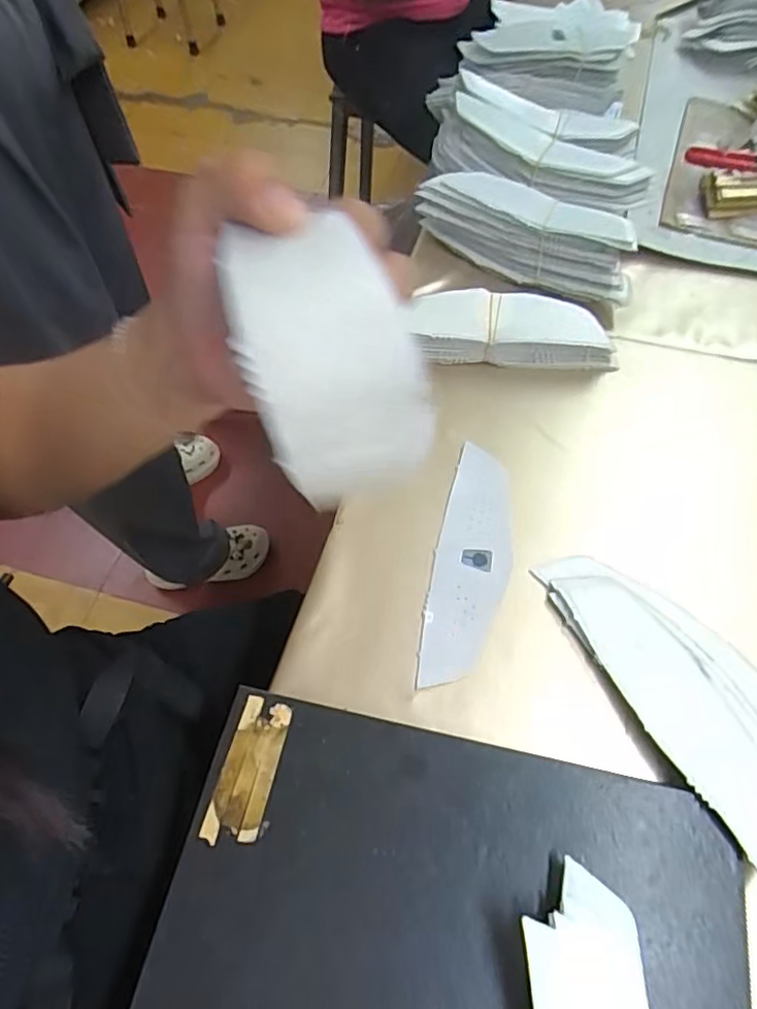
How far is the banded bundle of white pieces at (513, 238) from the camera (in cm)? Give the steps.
Edge pixels: (415, 205), (626, 276)
True span ≈ 22.2 cm
Span in the image = sqrt((626 - 415)^2 + (276 - 205)^2) = 223 px
Focal length ≈ 600 px
Distance = focal length * true span / span in the image = 600 * 22.2 / 223 = 59.7 cm
